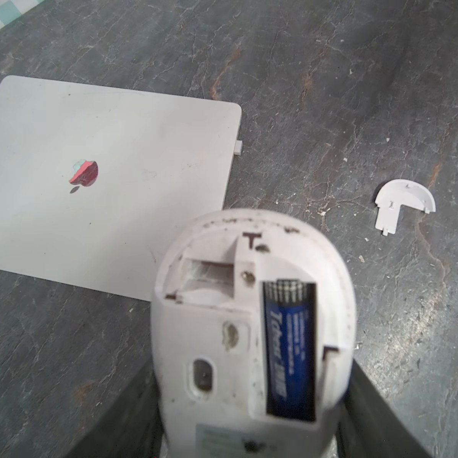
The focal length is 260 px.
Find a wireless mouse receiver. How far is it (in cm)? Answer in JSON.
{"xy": [238, 147], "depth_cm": 27.9}
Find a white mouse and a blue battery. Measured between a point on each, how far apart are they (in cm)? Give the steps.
White mouse: at (215, 317), depth ~ 6.9 cm
Blue battery: at (290, 348), depth ~ 6.9 cm
Offset across the image ~ 2.1 cm
Depth offset = 6.9 - 6.9 = 0.0 cm
Total distance = sqrt(offset across the image**2 + depth offset**2) = sqrt(2.1**2 + 0.0**2) = 2.1 cm
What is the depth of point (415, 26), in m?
0.324
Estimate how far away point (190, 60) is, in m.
0.330
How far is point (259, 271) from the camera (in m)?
0.068
